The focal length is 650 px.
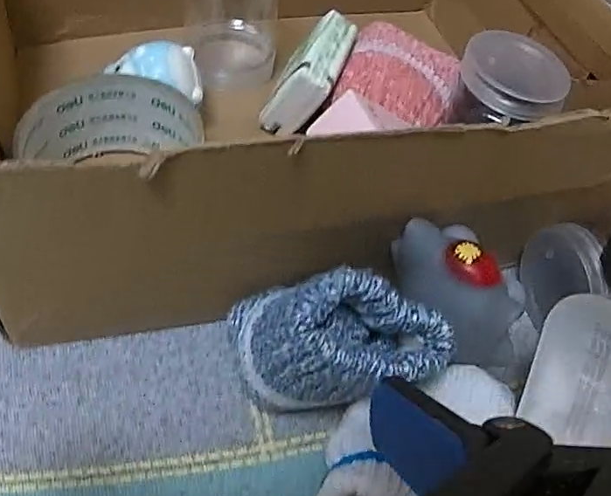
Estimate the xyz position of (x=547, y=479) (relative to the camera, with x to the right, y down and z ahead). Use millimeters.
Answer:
(40, 36, 93)

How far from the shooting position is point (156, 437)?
0.757ft

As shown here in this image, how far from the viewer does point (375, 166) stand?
0.653 feet

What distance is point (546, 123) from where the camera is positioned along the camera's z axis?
8.33 inches

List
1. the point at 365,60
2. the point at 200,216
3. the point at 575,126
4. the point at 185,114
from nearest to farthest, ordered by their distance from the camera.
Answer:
1. the point at 200,216
2. the point at 575,126
3. the point at 185,114
4. the point at 365,60

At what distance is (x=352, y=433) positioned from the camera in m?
0.20

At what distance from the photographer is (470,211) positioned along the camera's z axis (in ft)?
0.78

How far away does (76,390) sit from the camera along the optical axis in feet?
0.77

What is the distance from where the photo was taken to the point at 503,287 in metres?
0.21

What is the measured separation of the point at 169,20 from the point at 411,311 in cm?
26.6

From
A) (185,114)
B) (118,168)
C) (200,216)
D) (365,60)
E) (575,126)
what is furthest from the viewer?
(365,60)

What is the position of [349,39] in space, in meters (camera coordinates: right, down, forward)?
(0.026, -0.108, 0.329)

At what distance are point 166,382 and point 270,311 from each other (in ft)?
0.23

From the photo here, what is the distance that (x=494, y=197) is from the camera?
9.23 inches

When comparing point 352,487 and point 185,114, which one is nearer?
point 352,487

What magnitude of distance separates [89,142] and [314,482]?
0.19m

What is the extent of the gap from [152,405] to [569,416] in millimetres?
152

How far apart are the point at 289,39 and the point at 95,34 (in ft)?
0.39

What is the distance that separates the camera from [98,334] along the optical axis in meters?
0.25

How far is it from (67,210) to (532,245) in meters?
0.20

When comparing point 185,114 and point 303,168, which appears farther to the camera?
point 185,114

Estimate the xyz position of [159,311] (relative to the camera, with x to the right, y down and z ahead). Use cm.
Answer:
(-5.5, 2.4, 24.3)

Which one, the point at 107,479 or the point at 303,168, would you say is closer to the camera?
the point at 303,168
